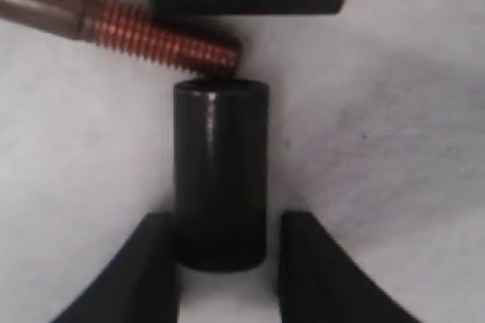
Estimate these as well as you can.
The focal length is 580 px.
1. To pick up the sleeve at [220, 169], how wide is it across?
1.6 cm
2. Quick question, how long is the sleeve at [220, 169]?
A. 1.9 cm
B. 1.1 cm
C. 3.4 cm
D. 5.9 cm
C. 3.4 cm
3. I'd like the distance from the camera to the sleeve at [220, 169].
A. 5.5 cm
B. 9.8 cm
B. 9.8 cm
